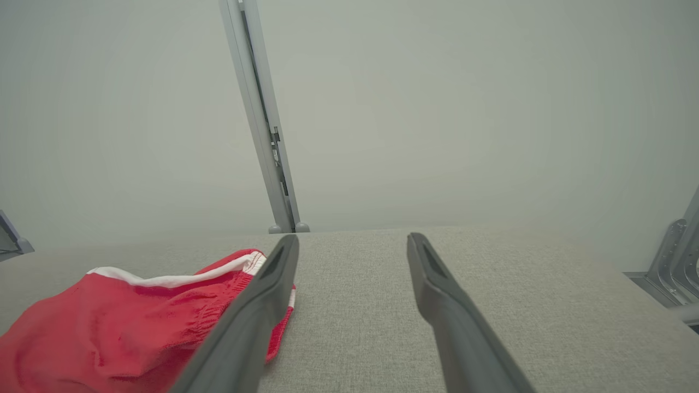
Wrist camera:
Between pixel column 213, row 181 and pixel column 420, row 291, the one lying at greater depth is pixel column 213, row 181.
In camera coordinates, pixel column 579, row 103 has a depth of 53 cm.
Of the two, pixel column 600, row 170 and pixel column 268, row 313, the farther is pixel column 600, row 170.
